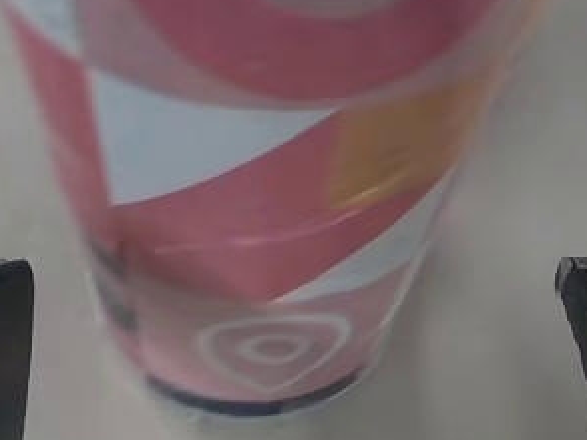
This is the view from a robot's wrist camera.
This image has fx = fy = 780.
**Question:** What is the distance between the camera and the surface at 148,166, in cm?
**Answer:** around 8.5 cm

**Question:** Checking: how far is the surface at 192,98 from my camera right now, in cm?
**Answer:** around 7.4 cm

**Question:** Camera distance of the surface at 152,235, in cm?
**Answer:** around 9.6 cm

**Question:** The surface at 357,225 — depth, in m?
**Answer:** around 0.096 m

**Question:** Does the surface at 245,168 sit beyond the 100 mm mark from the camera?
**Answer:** no

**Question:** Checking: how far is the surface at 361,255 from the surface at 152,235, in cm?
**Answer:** around 2.7 cm

